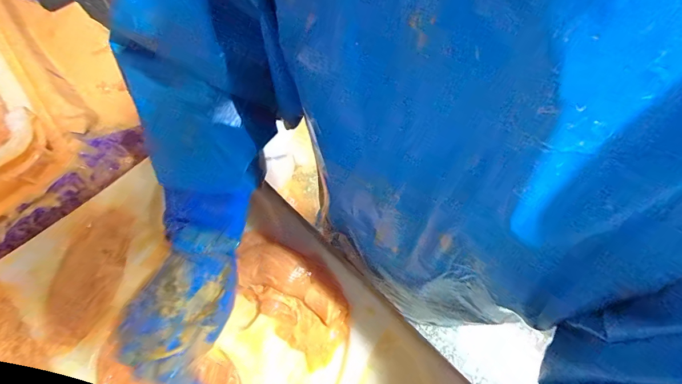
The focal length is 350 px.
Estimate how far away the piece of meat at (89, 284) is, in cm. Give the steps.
Opposite edges: (116, 209), (59, 344)
Physical size ~ 16.6 cm
Apparent size = sqrt((116 - 59)**2 + (344 - 209)**2) = 147 px
Distance from the camera = focal length * physical size / apparent size = 350 * 16.6 / 147 = 39.5 cm
